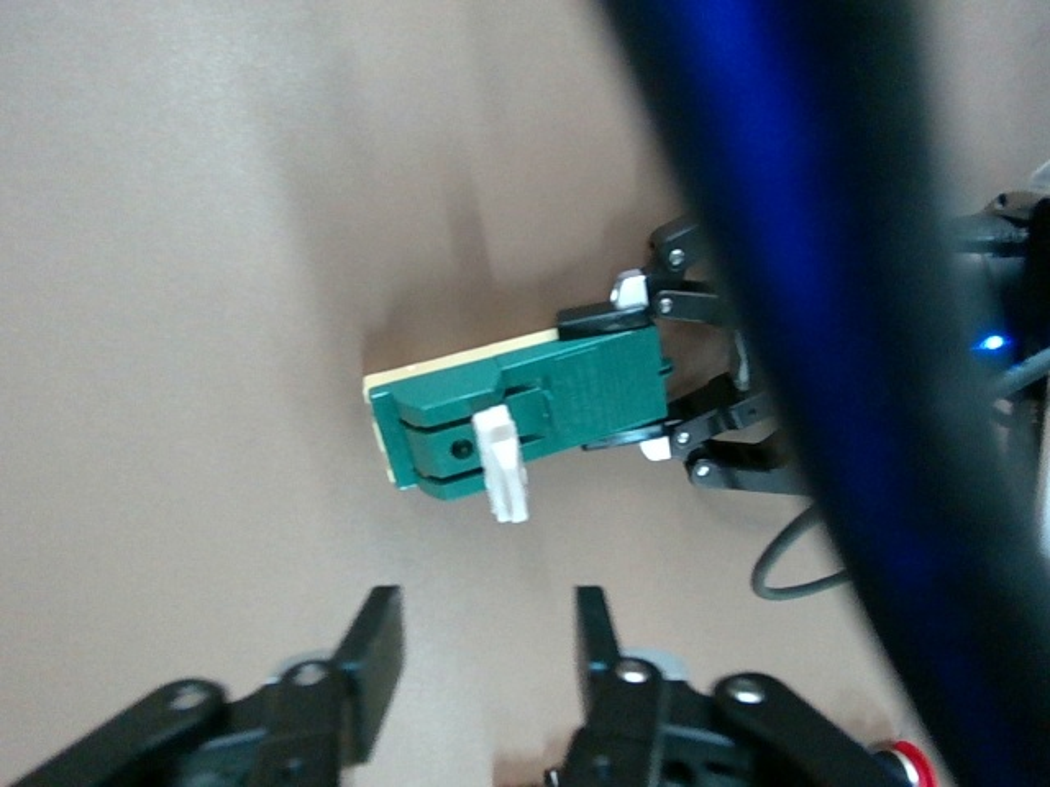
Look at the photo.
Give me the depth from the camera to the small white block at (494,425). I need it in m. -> about 0.210 m
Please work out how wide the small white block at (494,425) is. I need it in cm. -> about 1.3 cm
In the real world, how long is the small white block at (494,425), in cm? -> about 4.1 cm
